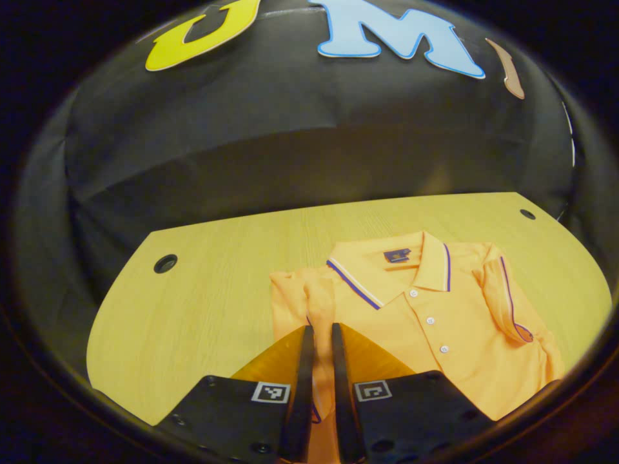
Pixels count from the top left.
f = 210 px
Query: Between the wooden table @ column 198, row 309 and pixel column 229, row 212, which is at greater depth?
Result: pixel column 229, row 212
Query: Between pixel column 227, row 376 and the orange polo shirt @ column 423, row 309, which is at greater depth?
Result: the orange polo shirt @ column 423, row 309
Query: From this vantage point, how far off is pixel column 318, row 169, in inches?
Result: 16.1 in
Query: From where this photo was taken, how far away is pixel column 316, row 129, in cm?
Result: 35.4 cm
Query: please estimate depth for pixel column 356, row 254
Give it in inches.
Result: 10.8 in
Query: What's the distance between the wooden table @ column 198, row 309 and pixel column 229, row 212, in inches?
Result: 11.6 in
